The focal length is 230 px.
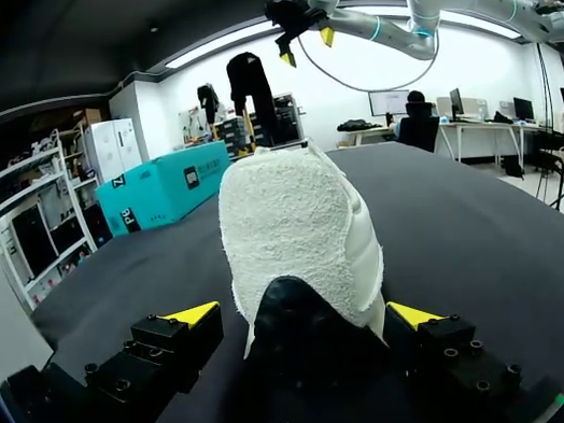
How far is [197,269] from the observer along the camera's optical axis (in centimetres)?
25.9

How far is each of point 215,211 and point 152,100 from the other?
385.0cm

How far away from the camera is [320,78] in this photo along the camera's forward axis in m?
2.780

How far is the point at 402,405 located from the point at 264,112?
2.506 m

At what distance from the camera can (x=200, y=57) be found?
9.675 ft

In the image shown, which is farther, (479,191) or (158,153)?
(158,153)

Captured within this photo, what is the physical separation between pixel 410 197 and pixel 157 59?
4.108 metres

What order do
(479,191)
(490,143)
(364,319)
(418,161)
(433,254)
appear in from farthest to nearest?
(490,143) → (418,161) → (479,191) → (433,254) → (364,319)

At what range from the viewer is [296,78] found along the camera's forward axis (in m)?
2.842

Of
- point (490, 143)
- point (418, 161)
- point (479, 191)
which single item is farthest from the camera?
point (490, 143)

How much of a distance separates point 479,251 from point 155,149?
12.928ft

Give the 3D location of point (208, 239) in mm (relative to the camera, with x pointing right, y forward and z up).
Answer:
(-116, 342, -43)

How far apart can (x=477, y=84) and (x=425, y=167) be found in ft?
12.644

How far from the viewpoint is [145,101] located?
2957mm

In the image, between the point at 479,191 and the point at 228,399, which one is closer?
the point at 228,399

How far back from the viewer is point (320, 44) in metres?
2.586

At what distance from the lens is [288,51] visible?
1.318 feet

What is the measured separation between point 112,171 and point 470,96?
17.903 ft

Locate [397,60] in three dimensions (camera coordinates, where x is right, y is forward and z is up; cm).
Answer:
(159.2, 243.5, 221.4)

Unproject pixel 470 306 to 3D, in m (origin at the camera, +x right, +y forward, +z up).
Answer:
(0.128, 0.106, -0.065)

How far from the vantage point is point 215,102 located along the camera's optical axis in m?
2.528

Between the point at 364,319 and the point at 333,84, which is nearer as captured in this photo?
the point at 364,319

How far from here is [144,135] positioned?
9.728 ft
